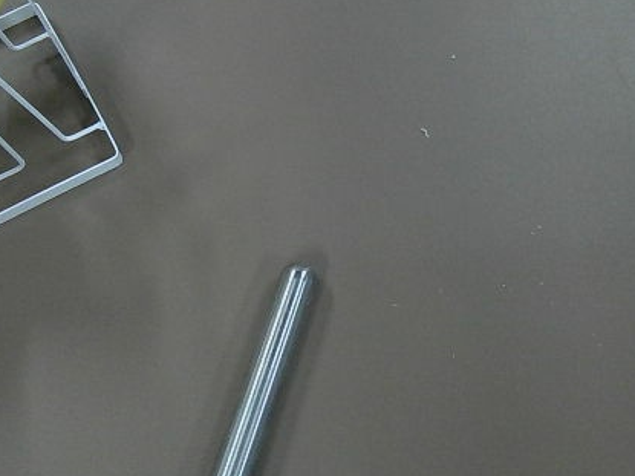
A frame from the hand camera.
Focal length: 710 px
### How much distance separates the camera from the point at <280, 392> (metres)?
~0.450 metres

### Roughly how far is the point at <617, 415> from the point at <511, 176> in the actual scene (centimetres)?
~17.0 centimetres

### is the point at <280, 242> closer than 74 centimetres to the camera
Yes

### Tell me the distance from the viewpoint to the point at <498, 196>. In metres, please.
~0.493 metres

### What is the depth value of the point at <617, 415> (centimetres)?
~46.2 centimetres

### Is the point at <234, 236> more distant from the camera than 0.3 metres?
Yes

